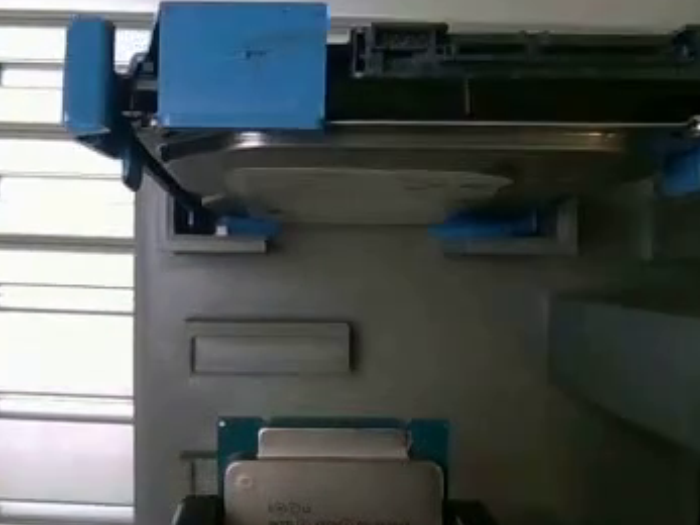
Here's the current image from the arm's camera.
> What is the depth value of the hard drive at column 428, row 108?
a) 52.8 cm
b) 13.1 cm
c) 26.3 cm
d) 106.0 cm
b)
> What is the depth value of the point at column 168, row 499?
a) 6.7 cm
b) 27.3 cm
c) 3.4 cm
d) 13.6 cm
b)
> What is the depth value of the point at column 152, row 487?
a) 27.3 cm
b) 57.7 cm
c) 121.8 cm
a)
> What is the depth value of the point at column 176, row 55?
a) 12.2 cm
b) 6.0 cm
a)
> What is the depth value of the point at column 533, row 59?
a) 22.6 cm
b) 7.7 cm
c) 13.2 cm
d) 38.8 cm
c)
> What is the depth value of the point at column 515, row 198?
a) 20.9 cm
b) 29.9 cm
a)
